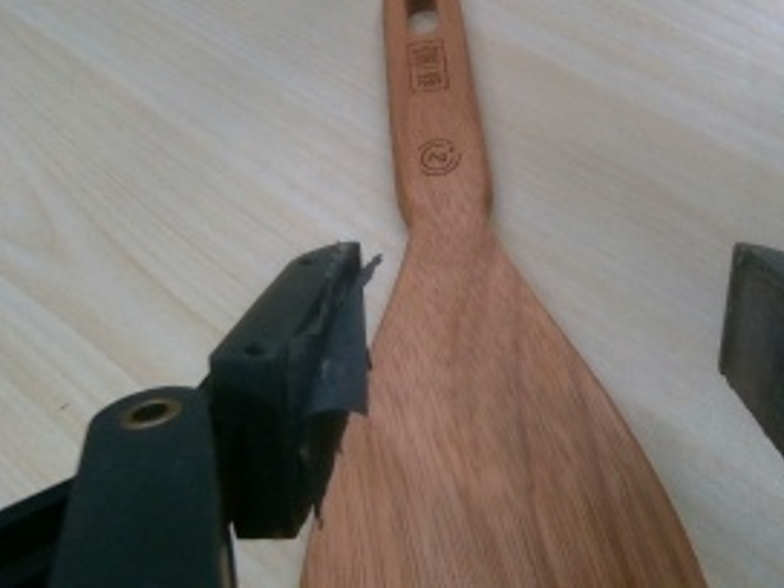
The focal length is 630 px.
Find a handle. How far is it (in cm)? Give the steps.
Position in the image: (442, 177)
Edge pixels: (391, 104), (475, 97)
Size in the image = sqrt((475 - 391)^2 + (104 - 97)^2) = 84 px
True size: about 2.3 cm
Depth = focal length * true size / size in the image = 630 * 2.3 / 84 = 17.2 cm
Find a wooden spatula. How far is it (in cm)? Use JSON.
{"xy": [497, 494], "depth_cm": 12.4}
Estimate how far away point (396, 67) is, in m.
0.180
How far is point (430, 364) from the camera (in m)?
0.135
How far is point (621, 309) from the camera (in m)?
0.148
